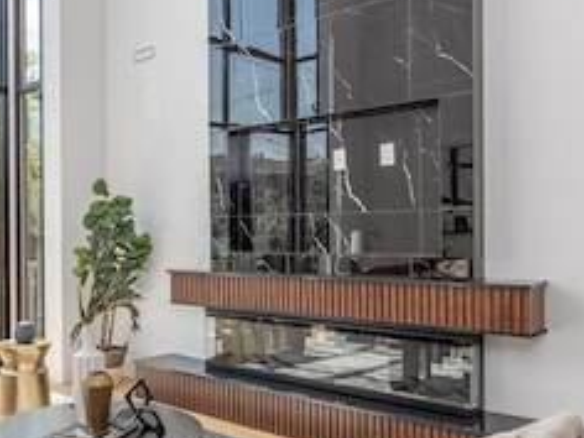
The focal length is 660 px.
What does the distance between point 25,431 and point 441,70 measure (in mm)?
2618

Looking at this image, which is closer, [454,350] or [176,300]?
[454,350]

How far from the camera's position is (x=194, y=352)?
4699 millimetres

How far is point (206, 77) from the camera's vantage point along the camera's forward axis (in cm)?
461

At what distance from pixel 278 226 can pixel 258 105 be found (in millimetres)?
797

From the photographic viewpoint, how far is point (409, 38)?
364 centimetres

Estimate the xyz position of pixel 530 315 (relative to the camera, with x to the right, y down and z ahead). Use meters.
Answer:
(1.03, 0.44, 3.11)

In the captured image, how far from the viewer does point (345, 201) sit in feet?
12.8

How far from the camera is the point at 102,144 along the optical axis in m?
5.23

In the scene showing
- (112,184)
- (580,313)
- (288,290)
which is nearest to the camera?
(580,313)

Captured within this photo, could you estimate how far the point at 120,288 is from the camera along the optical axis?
15.6 feet

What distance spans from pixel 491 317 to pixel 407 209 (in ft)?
2.48

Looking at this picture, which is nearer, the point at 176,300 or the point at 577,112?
the point at 577,112

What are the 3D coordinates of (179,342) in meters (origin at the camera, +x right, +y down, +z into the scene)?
(-0.87, 0.93, 4.78)

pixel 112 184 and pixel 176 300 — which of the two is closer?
pixel 176 300

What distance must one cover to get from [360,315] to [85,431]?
169 centimetres

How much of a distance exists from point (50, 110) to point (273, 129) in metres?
1.90

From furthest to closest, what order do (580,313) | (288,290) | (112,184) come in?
(112,184) → (288,290) → (580,313)

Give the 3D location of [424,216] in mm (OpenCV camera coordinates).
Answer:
(652, -4, 3579)

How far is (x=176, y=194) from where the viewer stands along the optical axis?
480 centimetres

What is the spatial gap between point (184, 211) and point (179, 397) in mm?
1353

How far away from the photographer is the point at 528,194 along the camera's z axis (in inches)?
133

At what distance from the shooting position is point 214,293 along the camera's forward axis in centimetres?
418
